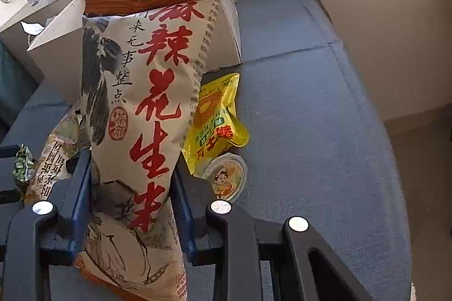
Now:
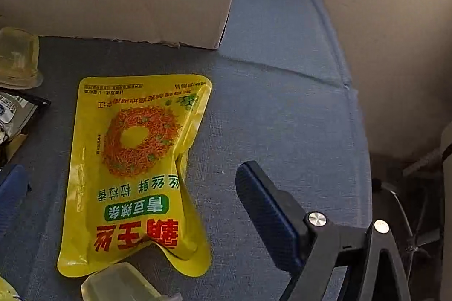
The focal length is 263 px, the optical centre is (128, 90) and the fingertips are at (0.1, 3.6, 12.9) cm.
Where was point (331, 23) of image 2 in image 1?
[321, 12]
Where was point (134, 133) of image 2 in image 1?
[204, 106]
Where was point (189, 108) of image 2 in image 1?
[228, 85]
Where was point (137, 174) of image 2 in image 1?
[209, 118]
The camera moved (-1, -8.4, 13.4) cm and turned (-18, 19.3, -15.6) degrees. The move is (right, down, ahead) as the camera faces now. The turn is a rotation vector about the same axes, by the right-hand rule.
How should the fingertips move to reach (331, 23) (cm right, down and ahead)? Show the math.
In image 1: (321, 12)
Lens distortion: large, but it mostly cancels out here
Without the rotation = (321, 12) rotated by (18, -19.3, 15.6) degrees = (244, -22)
Disparity in x = 244 - 331 = -87 px
Pixels from centre = 244 - 128 = 116 px
Depth = (focal length * move right - pixels from centre * move ahead) / disparity = (263 * (-1) - 116 * 13.4) / (-87) = (-263 - 1554.4) / (-87) = -1817.4 / (-87) = 20.9 cm
Right of the camera ~ 21.4 cm
Down from the camera ~ -7.0 cm
From the fingertips = (right, down, depth) - fingertips = (21.4, -7.0, 20.9) - (0.1, 3.6, 12.9) = (21.3, -10.6, 8.0) cm
If I closed now, would that point be between the fingertips? no
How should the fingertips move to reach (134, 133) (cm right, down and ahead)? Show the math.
In image 1: (204, 106)
Lens distortion: small
Without the rotation = (204, 106) rotated by (18, -19.3, 15.6) degrees = (119, 31)
Disparity in y = 31 - 133 = -102 px
Pixels from centre = 31 - 90 = -59 px
Depth = (focal length * move down - pixels from centre * move ahead) / disparity = (263 * (-8.4) - (-59) * 13.4) / (-102) = (-2209.2 - (-790.6)) / (-102) = -1418.6 / (-102) = 13.9 cm
Right of the camera = (x - centre x) * depth / focal length = (134 - 128) * 13.9 / 263 = 0.3 cm
Down from the camera = (y - centre y) * depth / focal length = (133 - 90) * 13.9 / 263 = 2.3 cm
From the fingertips = (right, down, depth) - fingertips = (0.3, 2.3, 13.9) - (0.1, 3.6, 12.9) = (0.2, -1.3, 1.0) cm
If I closed now, would that point be between the fingertips? maybe
